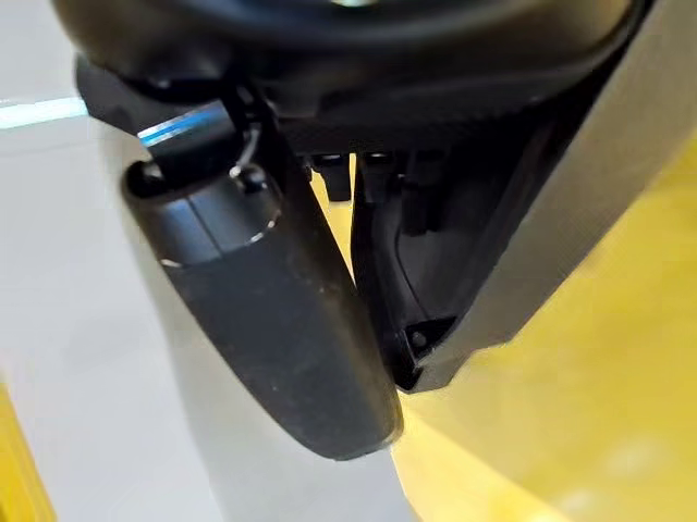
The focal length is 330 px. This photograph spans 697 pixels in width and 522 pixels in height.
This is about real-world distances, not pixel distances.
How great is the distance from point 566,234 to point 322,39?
0.07 metres

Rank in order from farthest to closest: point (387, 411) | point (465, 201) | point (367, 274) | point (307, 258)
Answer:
point (367, 274), point (465, 201), point (387, 411), point (307, 258)

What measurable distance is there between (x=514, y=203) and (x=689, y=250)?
2.68 inches

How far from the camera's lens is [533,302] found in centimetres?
9.4

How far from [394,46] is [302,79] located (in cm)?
1.5

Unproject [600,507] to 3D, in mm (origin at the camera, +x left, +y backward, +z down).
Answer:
(-123, -156, 116)

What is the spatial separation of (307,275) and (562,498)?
8.43 inches

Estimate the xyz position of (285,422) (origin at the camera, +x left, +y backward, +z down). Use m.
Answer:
(0.014, -0.074, 0.035)

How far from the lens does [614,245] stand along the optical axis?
116 millimetres

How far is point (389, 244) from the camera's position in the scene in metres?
0.17

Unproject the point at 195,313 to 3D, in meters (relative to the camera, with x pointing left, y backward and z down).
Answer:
(0.029, -0.062, 0.008)

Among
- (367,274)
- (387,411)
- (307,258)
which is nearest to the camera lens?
(307,258)

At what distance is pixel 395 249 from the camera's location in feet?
0.56

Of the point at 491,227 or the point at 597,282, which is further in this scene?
the point at 597,282

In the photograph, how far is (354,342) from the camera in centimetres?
7.2

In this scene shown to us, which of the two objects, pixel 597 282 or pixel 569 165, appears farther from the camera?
pixel 597 282

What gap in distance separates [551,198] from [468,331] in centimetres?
4.9

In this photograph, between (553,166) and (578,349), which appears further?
(578,349)

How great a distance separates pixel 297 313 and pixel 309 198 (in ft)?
0.08

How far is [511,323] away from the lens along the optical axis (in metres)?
0.10

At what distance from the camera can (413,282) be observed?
163mm

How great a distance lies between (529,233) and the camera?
75mm

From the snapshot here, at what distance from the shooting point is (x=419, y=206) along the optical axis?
0.13 meters
